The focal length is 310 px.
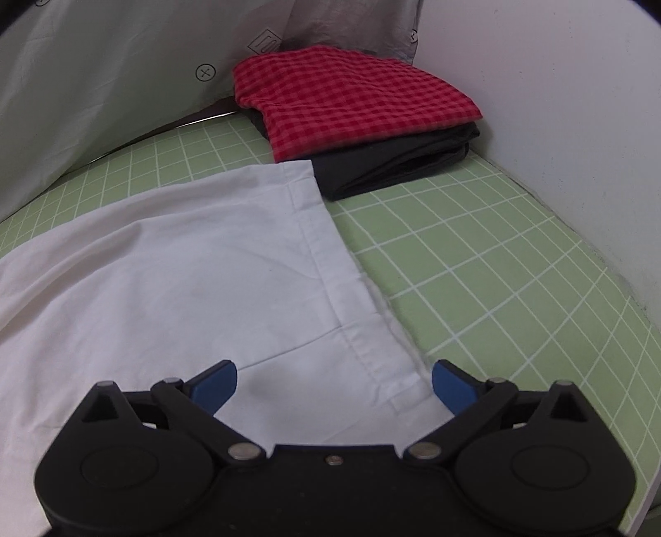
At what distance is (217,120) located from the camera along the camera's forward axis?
1.303 feet

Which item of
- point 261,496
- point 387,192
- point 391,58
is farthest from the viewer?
point 391,58

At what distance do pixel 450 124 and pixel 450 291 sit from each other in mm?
213

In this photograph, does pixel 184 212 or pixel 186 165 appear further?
pixel 186 165

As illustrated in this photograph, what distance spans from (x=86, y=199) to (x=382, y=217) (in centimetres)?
34.6

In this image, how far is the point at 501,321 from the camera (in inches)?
7.83

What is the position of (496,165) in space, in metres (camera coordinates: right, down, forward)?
(0.219, -0.165, 0.355)

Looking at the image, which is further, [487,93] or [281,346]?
[487,93]

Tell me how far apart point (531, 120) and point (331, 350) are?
352mm

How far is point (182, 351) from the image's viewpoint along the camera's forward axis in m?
0.158

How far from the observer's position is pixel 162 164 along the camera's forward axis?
0.313 metres

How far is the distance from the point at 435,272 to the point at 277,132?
21.4 cm

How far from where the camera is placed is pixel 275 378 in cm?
15.8

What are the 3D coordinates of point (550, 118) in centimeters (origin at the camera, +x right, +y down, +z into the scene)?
(24.7, -19.3, 25.1)

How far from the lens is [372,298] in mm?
190

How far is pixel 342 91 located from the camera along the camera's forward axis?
304 mm

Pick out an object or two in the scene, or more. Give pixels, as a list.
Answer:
- white wall (578, 103)

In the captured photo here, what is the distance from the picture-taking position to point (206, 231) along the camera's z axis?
0.224m
